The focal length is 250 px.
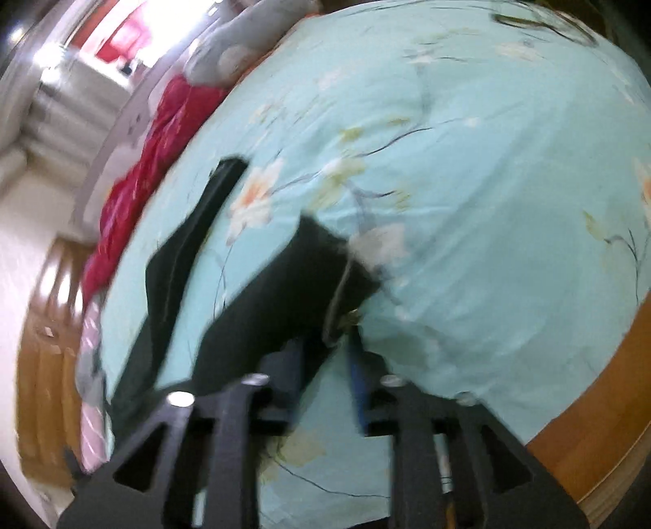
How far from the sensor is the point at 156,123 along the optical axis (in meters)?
0.92

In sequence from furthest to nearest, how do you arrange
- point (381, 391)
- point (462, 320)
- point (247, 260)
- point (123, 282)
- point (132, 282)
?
1. point (123, 282)
2. point (132, 282)
3. point (247, 260)
4. point (462, 320)
5. point (381, 391)

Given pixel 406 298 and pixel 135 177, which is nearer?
pixel 406 298

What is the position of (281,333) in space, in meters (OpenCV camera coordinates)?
(-0.021, 0.032, 0.122)

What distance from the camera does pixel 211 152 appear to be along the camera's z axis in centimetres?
49.0

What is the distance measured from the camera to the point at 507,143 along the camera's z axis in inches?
4.25

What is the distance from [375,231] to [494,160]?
89 millimetres

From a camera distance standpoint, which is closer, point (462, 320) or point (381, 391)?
point (381, 391)

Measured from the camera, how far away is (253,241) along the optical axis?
232 mm

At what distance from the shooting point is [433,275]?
0.12 m

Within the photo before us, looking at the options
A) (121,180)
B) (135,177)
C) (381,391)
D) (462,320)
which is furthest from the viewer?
(121,180)

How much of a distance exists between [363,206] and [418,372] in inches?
4.33

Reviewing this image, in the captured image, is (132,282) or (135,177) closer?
(132,282)

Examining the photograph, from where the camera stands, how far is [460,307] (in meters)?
0.11

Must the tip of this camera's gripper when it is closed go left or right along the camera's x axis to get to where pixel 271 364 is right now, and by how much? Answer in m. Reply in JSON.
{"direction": "left", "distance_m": 0.021}

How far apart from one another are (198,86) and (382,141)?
98.1cm

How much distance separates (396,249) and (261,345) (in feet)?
0.30

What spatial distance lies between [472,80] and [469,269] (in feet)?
0.52

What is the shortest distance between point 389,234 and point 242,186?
23.0cm

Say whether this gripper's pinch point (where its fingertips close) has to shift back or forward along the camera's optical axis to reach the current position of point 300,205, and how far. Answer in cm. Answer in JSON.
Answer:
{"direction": "forward", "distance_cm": 7.6}

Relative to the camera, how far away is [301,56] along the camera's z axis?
0.42 m

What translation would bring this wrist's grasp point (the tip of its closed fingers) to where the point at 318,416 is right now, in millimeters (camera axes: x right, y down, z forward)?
(-5, 57, 11)

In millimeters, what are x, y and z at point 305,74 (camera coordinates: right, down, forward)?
(-33, -344, 343)

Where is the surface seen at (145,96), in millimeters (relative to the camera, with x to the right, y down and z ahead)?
(-1192, -1153, 1043)

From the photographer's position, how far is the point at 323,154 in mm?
213

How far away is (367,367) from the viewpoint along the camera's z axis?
8.5cm

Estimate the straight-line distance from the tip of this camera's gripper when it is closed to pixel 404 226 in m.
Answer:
0.08
